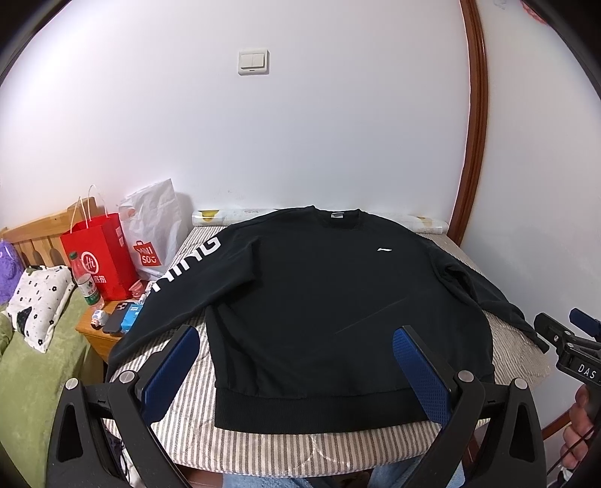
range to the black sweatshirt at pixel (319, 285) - 458 mm
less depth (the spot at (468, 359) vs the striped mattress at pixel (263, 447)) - The striped mattress at pixel (263, 447)
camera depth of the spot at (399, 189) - 719 mm
